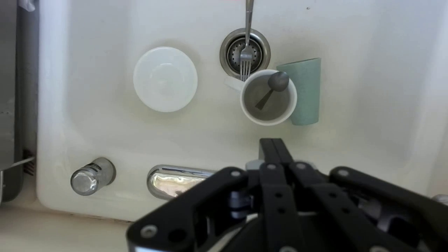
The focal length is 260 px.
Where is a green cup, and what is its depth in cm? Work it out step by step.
Location: (302, 70)
Opposite edges: (298, 61), (309, 124)
Size in the image = sqrt((309 - 298)^2 + (124 - 61)^2) = 64 px
Real size: about 13.2 cm
Depth = focal length * real size / size in the image = 260 * 13.2 / 64 = 53.6 cm
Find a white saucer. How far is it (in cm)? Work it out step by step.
Location: (165, 74)
Opposite edges: (133, 79), (197, 79)
Size in the image = 197 - 133 = 64 px
Real size: about 13.6 cm
Depth = focal length * real size / size in the image = 260 * 13.6 / 64 = 55.2 cm
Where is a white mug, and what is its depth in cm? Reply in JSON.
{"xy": [280, 118], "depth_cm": 45.1}
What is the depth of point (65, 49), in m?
0.405
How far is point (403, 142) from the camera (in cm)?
42.3
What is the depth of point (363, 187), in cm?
11.0
